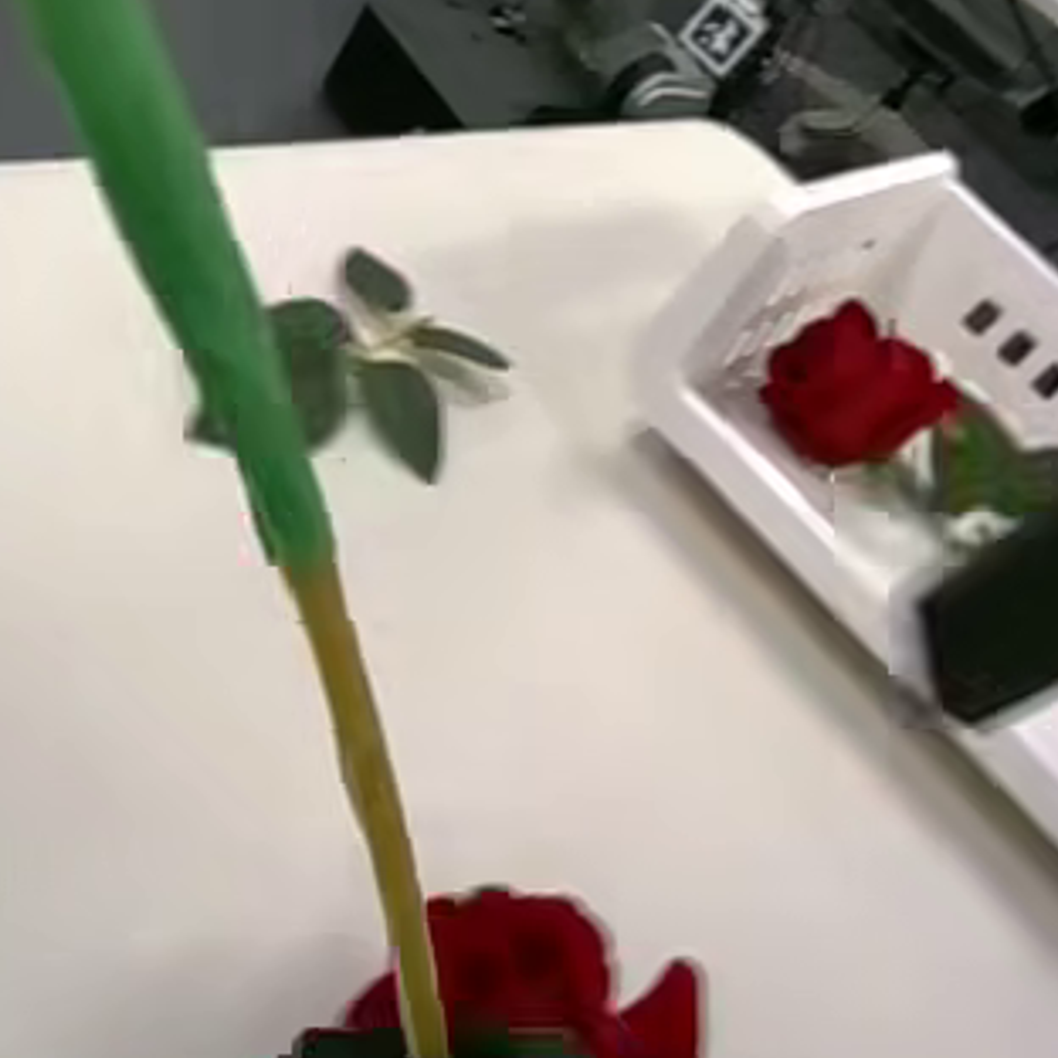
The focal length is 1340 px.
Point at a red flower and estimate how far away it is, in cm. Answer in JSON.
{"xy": [829, 391], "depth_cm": 61.9}
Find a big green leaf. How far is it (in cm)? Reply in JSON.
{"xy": [395, 398], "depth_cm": 52.2}
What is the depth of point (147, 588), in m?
0.402
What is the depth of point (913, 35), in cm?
305.9
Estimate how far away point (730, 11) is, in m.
1.824
